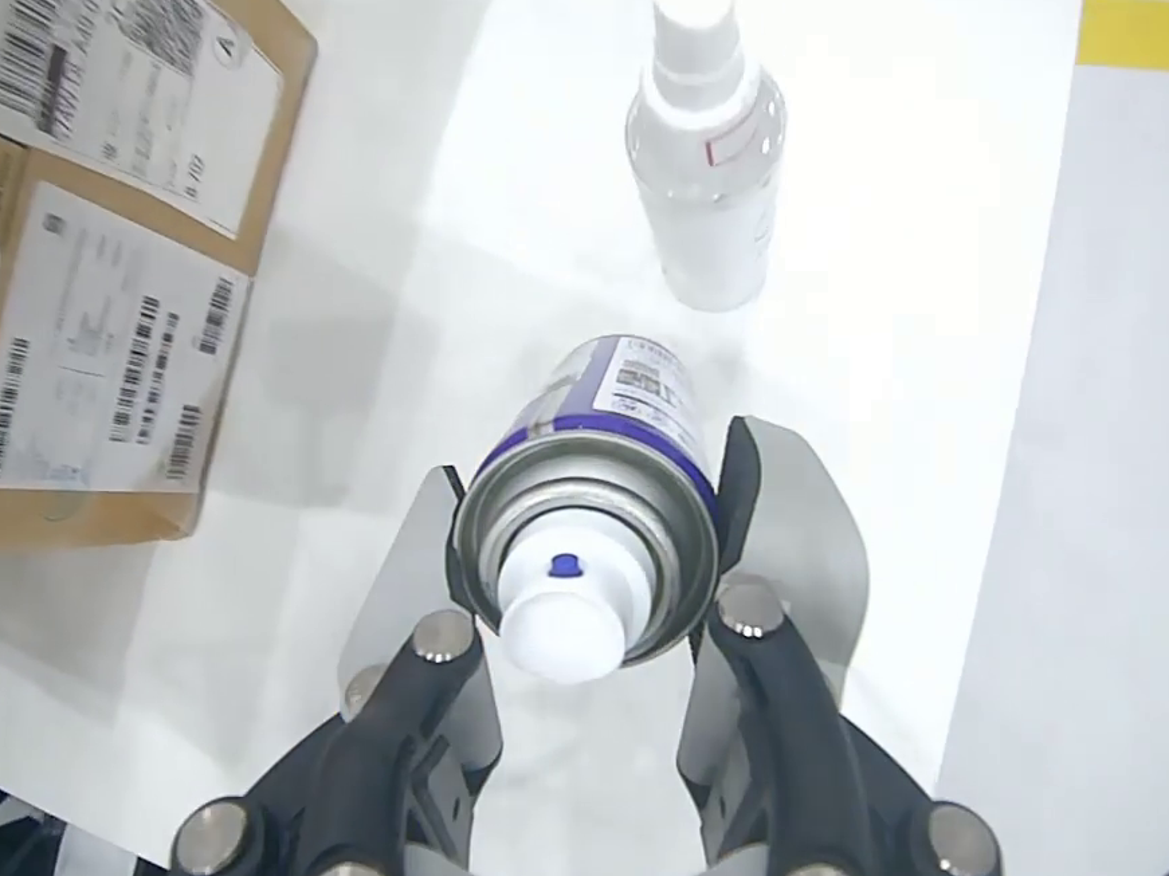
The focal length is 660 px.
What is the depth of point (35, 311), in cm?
20.7
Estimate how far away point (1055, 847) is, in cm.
77.0
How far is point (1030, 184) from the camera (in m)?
0.227
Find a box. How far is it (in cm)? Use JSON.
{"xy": [59, 341], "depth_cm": 21.7}
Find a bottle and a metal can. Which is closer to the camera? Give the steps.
Bottle: pixel (703, 134), depth ≈ 13.6 cm
Metal can: pixel (601, 455), depth ≈ 9.6 cm
Depths: 9.6 < 13.6
Closer: metal can
